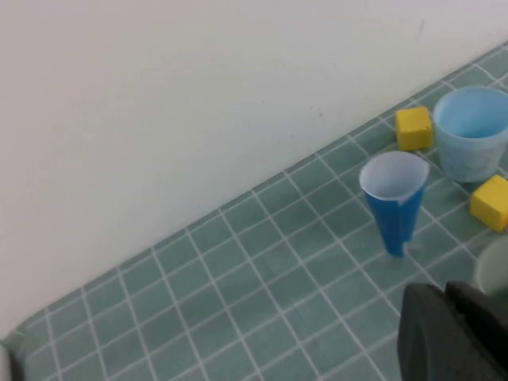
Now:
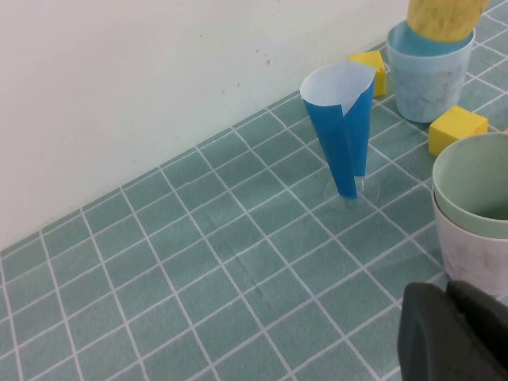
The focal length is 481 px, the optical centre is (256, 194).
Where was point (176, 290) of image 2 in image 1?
[242, 335]
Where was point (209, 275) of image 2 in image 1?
[271, 323]
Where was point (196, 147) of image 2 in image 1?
[252, 190]
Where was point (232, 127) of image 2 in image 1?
[285, 172]
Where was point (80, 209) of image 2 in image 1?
[152, 249]
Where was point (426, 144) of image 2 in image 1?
[468, 205]
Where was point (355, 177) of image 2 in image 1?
[404, 242]
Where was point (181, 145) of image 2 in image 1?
[239, 190]
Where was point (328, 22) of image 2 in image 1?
[376, 77]
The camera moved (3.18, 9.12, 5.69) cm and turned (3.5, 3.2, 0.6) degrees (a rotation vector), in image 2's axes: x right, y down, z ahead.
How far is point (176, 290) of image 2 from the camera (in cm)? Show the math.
Match in image 1: (242, 335)
Lens distortion: small
With the camera's turn undone = (242, 335) rotated by (-3.5, -3.2, -0.6) degrees = (216, 368)
Shift in y = 368 - 290 = 78 px
Pixels from centre = 368 - 194 = 174 px
Depth = (focal length * move down - pixels from centre * move ahead) / shift = (481 * 9.12 - 174 * 5.69) / 78 = (4386.72 - 990.06) / 78 = 3396.66 / 78 = 43.5 cm
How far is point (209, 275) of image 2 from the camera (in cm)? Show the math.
Match in image 1: (271, 323)
Lens distortion: small
With the camera's turn undone = (271, 323) rotated by (-3.5, -3.2, -0.6) degrees = (246, 355)
Shift in y = 355 - 275 = 80 px
Pixels from centre = 355 - 194 = 161 px
Depth = (focal length * move down - pixels from centre * move ahead) / shift = (481 * 9.12 - 161 * 5.69) / 80 = (4386.72 - 916.09) / 80 = 3470.63 / 80 = 43.4 cm
